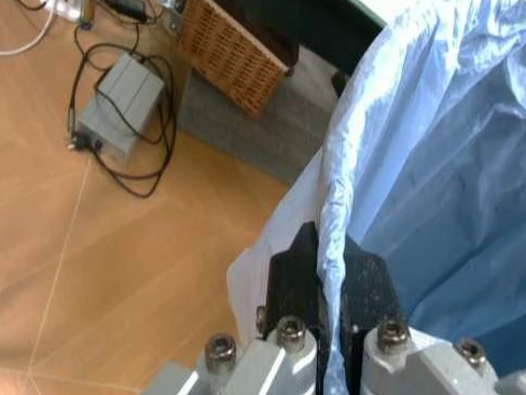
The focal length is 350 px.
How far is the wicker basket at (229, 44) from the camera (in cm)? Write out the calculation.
True size ~ 16.9 cm
Edge pixels: (203, 74), (244, 28)
Apparent size = sqrt((244 - 203)**2 + (74 - 28)**2) = 62 px
Distance from the camera = focal length * true size / apparent size = 350 * 16.9 / 62 = 95.4 cm
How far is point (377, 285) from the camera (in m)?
0.10
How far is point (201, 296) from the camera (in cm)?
92.2
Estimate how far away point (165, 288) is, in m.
0.88
